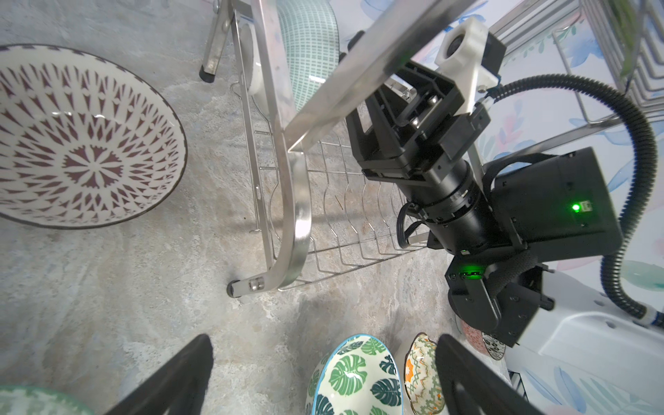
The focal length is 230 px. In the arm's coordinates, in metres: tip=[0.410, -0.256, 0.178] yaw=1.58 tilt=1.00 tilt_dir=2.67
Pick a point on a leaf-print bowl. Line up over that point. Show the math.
Leaf-print bowl: pixel (353, 384)
Where the gripper would land: (220, 327)
Gap right in the image ~ 0.159 m
Gap up in the image ~ -0.064 m
Image right, in the arm's axes = (cos(yaw), sin(yaw)) = (cos(1.58), sin(1.58)) = (-0.009, 1.000)
Image up, in the arm's axes = (-sin(yaw), cos(yaw)) = (-1.000, -0.009)
Move = gap right * image right + gap up * image up = 0.159 * (-0.009, 1.000) + (-0.064) * (-1.000, -0.009) = (0.063, 0.160) m
Goal = tip + move = (0.410, -0.256) + (0.063, 0.160) = (0.473, -0.096) m
Length of the move = sqrt(0.063**2 + 0.160**2) = 0.172 m
Lined up already (within 0.02 m)? 0.172 >= 0.02, so no
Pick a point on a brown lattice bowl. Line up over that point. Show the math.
Brown lattice bowl: pixel (93, 141)
Where the gripper would land: (220, 327)
Gap right in the image ~ -0.120 m
Gap up in the image ~ 0.130 m
Image right, in the arm's axes = (cos(yaw), sin(yaw)) = (cos(1.58), sin(1.58)) = (-0.009, 1.000)
Image up, in the arm's axes = (-sin(yaw), cos(yaw)) = (-1.000, -0.009)
Move = gap right * image right + gap up * image up = -0.120 * (-0.009, 1.000) + 0.130 * (-1.000, -0.009) = (-0.129, -0.121) m
Goal = tip + move = (0.410, -0.256) + (-0.129, -0.121) = (0.281, -0.377) m
Length of the move = sqrt((-0.129)**2 + (-0.121)**2) = 0.177 m
Lined up already (within 0.02 m)? 0.177 >= 0.02, so no
